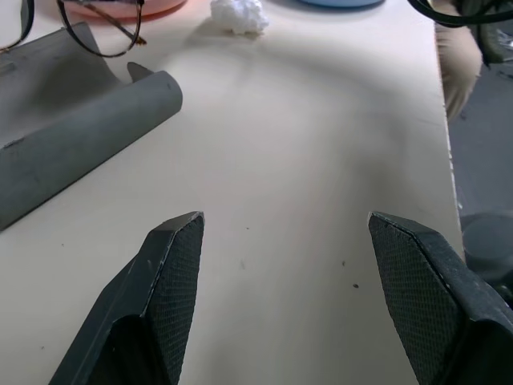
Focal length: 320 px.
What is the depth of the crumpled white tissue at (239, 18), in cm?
36.2
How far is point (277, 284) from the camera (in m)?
0.163
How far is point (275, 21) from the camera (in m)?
0.374
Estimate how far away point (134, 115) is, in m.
0.232
